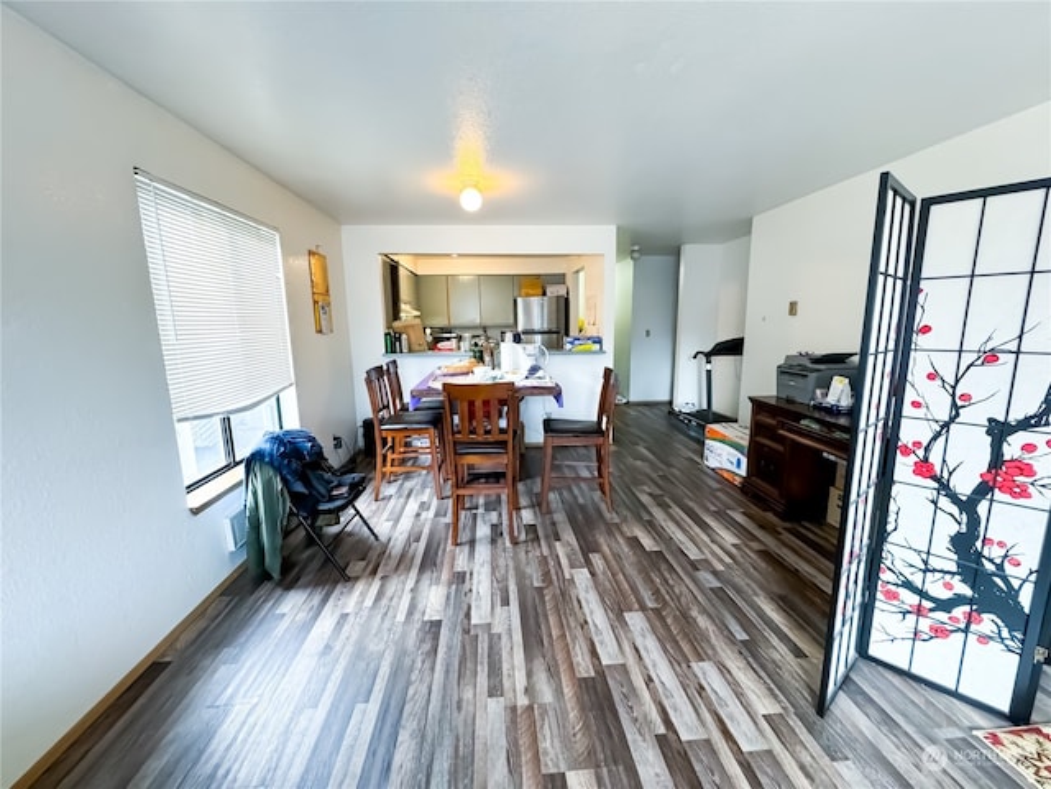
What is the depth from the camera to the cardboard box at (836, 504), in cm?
273.2
